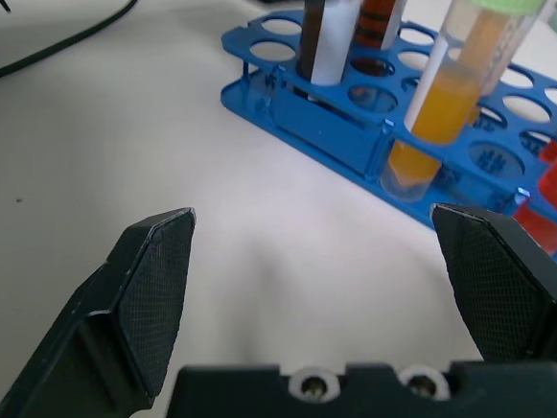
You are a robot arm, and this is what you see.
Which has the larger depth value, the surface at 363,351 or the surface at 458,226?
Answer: surface at 363,351
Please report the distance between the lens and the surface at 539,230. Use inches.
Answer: 7
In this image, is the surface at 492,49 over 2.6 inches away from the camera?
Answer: yes
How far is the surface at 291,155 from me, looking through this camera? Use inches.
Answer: 9
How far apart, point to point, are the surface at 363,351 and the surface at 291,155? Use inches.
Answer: 5
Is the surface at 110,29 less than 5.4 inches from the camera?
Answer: no
